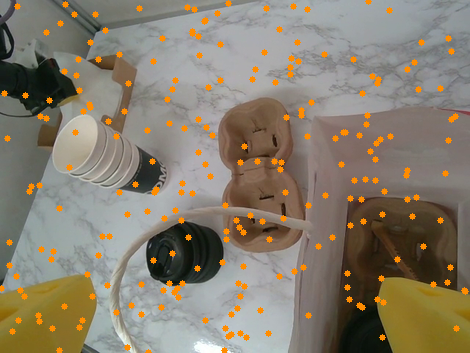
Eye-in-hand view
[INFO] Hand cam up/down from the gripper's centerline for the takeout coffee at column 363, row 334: down
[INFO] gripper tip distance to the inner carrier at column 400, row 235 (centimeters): 33
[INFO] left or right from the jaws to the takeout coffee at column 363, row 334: right
